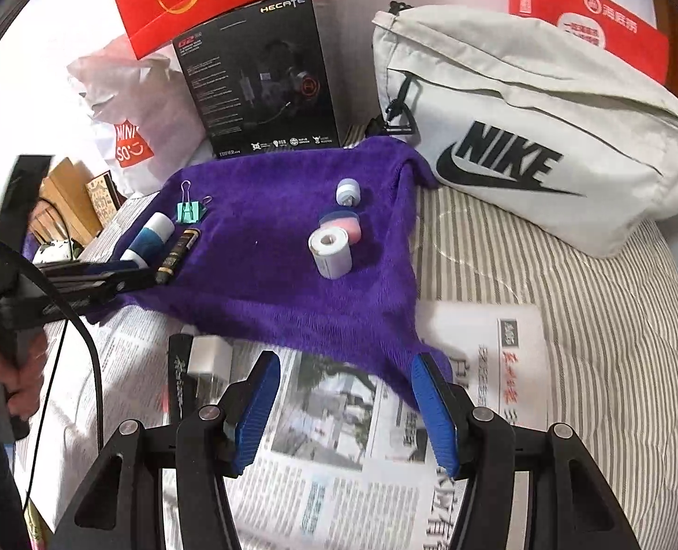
Query: Is the distance from the camera to the spot at [495, 283] greater than the distance to the spot at [274, 211]?
A: Yes
B: No
Result: B
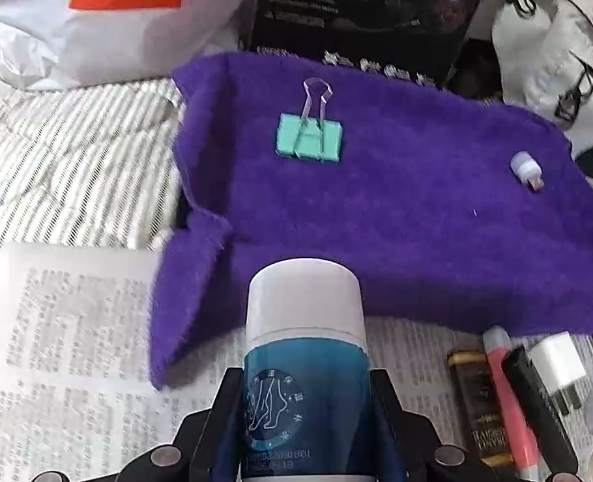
Query: Is the distance from the camera to the spot at [116, 419] greater than the distance to the spot at [466, 411]?
A: No
B: Yes
Result: A
